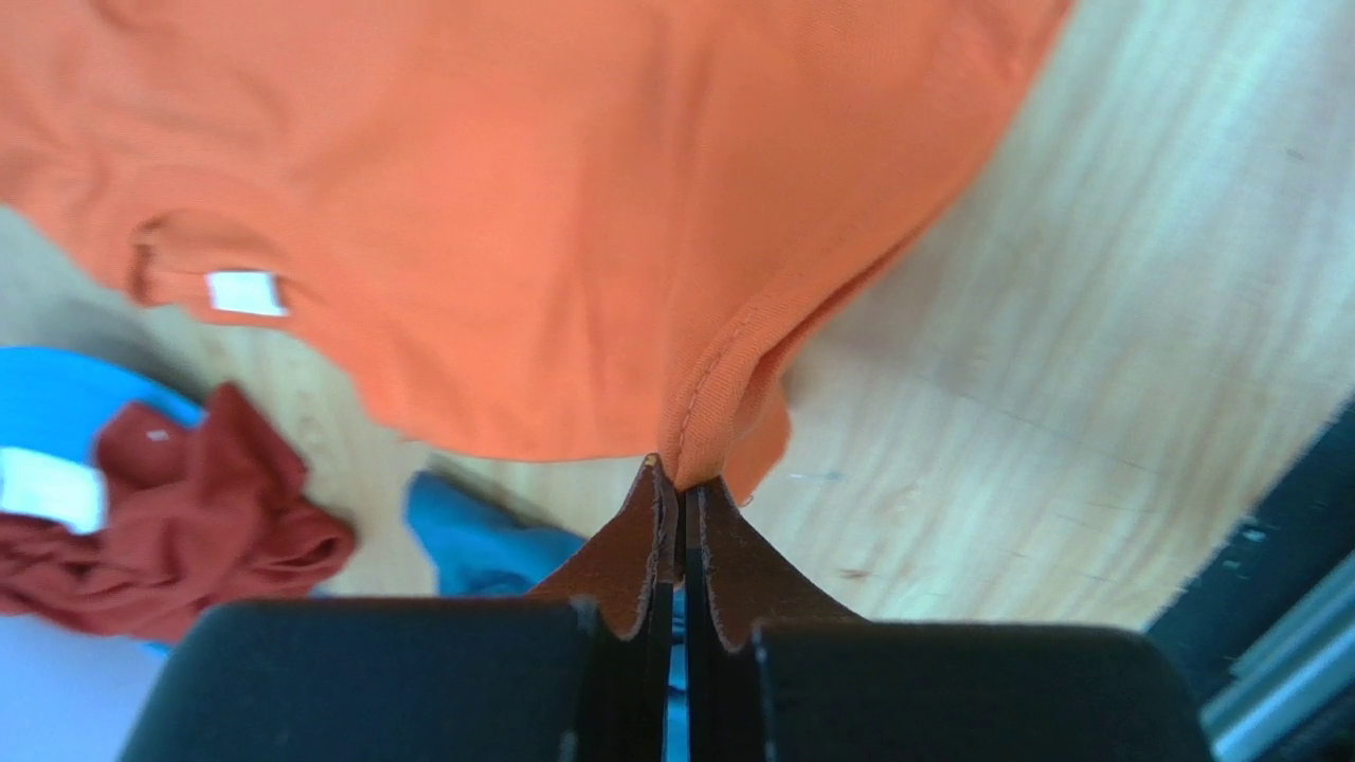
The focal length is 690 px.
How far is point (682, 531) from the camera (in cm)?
9.9
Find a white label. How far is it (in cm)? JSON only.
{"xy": [54, 488], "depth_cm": 35.7}
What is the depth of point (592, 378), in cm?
25.8
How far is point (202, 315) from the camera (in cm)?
34.6
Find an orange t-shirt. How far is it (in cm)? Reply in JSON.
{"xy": [562, 197], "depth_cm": 23.4}
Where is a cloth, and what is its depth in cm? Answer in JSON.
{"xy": [214, 538], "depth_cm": 35.6}
